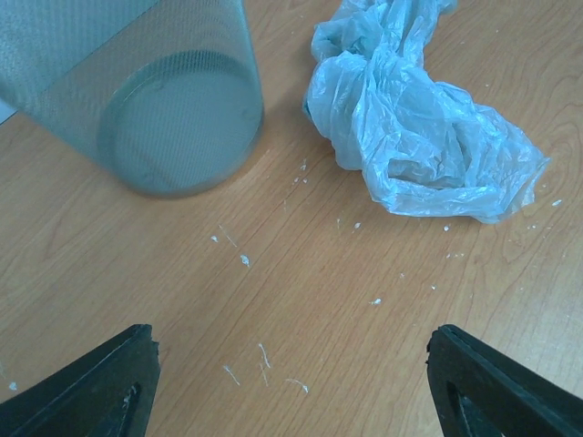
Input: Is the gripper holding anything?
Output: No, it's empty.
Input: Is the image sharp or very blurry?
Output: Fairly sharp.
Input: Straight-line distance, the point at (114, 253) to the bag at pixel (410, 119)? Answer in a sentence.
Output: The straight-line distance between the point at (114, 253) and the bag at pixel (410, 119) is 11.6 inches.
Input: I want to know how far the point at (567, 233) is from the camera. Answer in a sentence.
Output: The image puts the point at (567, 233) at a depth of 12.2 inches.
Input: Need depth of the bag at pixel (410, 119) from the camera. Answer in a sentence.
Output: The image puts the bag at pixel (410, 119) at a depth of 11.1 inches.
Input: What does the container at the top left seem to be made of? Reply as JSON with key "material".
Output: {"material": "metal mesh"}
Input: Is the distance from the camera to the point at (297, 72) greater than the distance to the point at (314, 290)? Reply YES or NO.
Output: YES.
